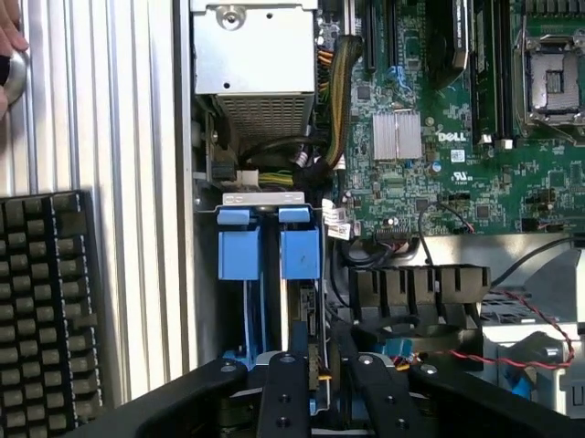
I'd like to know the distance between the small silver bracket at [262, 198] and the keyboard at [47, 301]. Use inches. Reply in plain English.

A straight line from the small silver bracket at [262, 198] to the keyboard at [47, 301] would be 10.0in long.

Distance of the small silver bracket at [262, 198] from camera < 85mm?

Nope.

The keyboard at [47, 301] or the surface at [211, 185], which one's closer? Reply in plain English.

Comparing how far the surface at [211, 185] and the keyboard at [47, 301] are from the camera, the nearer is the surface at [211, 185].

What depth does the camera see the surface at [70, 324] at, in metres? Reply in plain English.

Relative to the camera, the surface at [70, 324] sits at a depth of 0.324m.

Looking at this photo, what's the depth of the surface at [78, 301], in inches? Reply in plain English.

The range from the camera to the surface at [78, 301] is 12.7in.

